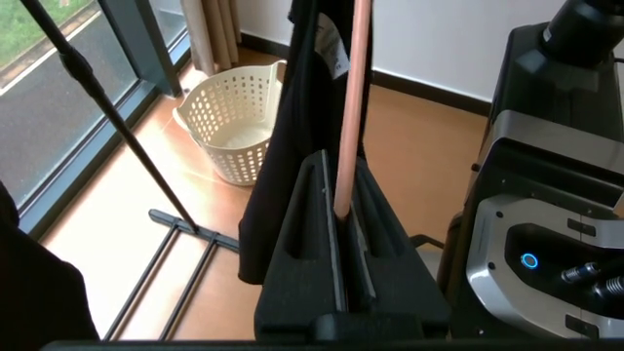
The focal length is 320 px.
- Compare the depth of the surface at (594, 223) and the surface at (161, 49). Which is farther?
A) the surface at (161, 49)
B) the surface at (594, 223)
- A) the surface at (161, 49)
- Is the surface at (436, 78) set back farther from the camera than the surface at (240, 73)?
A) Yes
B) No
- A) Yes
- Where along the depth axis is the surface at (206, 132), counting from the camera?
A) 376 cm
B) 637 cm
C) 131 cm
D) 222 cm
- C) 131 cm
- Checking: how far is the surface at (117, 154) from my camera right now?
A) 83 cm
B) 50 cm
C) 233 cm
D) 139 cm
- D) 139 cm
